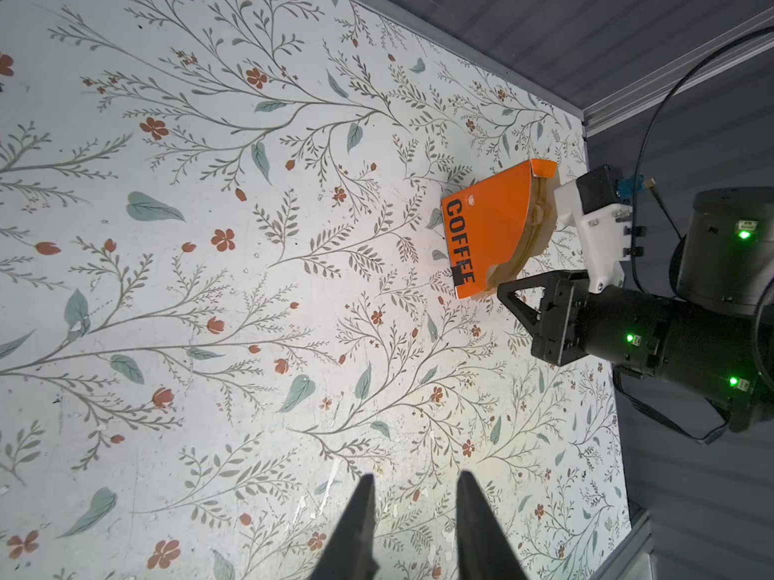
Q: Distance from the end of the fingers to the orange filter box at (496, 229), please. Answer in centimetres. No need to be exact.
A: 29
